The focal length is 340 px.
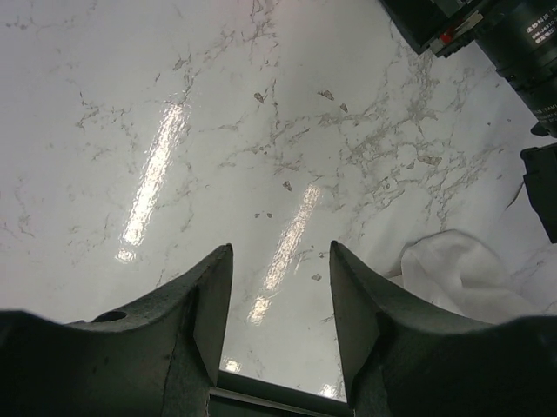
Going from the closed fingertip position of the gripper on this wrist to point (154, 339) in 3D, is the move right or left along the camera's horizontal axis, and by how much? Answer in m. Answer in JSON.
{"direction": "left", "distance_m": 0.021}

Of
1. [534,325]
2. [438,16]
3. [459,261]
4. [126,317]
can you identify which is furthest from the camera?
[459,261]

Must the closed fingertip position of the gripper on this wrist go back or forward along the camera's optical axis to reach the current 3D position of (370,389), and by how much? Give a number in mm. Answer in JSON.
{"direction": "back", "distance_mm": 69}

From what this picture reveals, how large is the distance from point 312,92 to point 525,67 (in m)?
0.163

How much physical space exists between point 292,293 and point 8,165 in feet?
0.938

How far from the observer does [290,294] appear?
0.362 meters

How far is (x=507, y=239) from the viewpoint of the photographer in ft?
1.267

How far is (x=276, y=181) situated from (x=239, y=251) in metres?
0.079

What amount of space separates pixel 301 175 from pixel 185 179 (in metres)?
0.109

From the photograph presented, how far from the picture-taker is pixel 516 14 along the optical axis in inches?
8.98

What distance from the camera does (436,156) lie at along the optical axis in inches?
13.63

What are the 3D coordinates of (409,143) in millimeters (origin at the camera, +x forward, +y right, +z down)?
(338, 125, -66)

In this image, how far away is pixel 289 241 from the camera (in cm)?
34.6

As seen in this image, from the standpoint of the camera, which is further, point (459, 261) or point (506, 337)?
point (459, 261)

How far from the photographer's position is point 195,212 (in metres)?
0.324

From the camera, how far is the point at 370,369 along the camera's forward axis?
0.264 feet

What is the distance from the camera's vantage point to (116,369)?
5.3 centimetres

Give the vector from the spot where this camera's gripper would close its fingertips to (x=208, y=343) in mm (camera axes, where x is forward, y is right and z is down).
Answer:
(-48, -21, 22)

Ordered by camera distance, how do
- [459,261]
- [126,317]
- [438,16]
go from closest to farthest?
[126,317], [438,16], [459,261]

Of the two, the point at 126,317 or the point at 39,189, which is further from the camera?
the point at 39,189

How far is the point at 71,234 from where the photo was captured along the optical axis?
0.311 meters

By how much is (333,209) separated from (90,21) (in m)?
0.266

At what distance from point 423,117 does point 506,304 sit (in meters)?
0.212

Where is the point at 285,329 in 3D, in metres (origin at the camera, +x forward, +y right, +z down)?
(0.373, 0.002, 0.132)

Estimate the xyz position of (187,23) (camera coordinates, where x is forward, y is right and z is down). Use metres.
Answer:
(0.281, -0.080, -0.156)

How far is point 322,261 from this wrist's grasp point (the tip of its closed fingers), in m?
0.216
